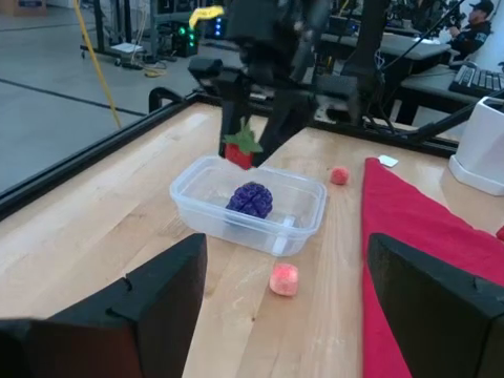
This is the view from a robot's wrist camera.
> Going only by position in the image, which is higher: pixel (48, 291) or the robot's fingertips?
the robot's fingertips
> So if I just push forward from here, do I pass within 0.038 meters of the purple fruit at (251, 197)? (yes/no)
no
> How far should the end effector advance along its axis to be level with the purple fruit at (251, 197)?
0.278 meters
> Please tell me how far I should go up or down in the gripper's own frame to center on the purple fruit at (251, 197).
0.087 meters down
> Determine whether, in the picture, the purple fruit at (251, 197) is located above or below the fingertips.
above
